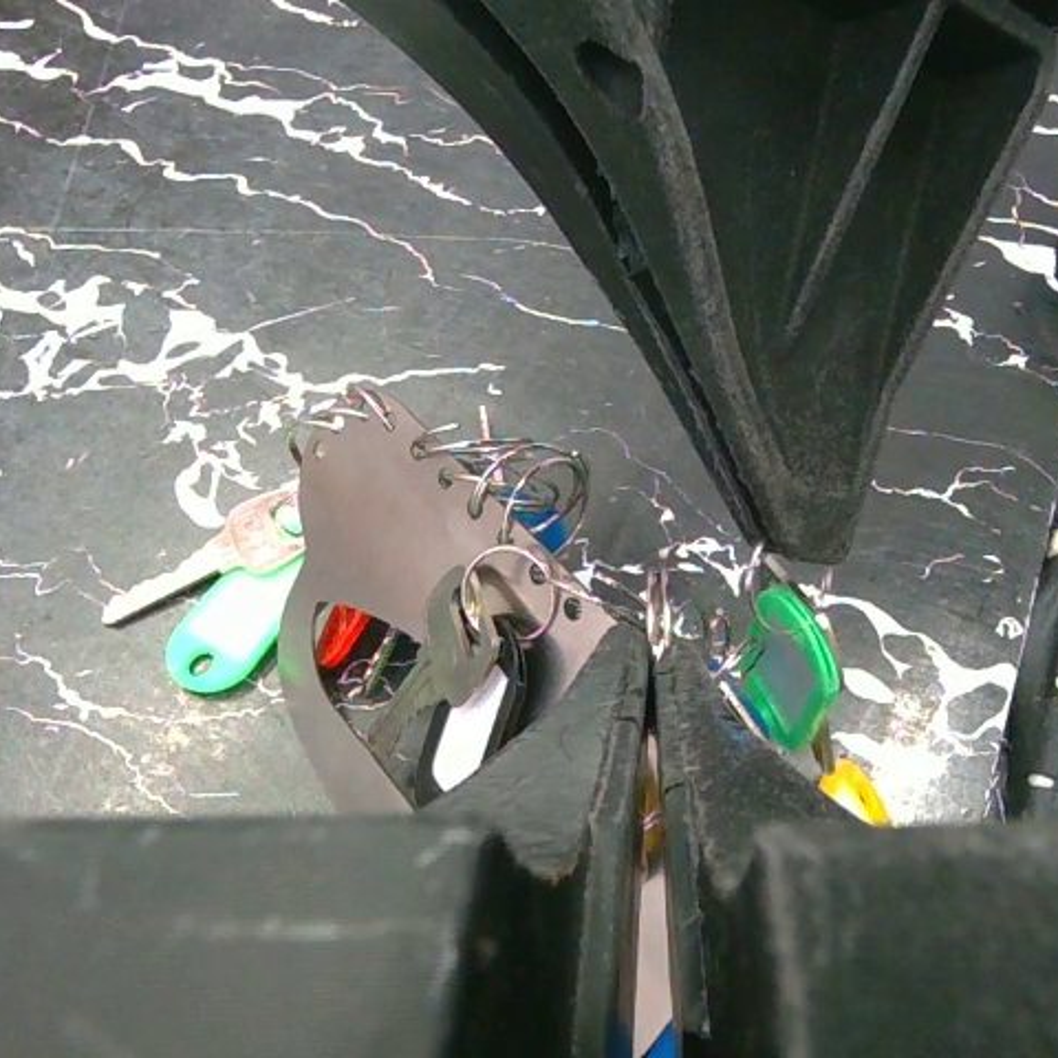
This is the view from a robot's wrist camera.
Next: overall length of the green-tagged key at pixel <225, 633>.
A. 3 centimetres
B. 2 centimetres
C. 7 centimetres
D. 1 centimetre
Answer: A
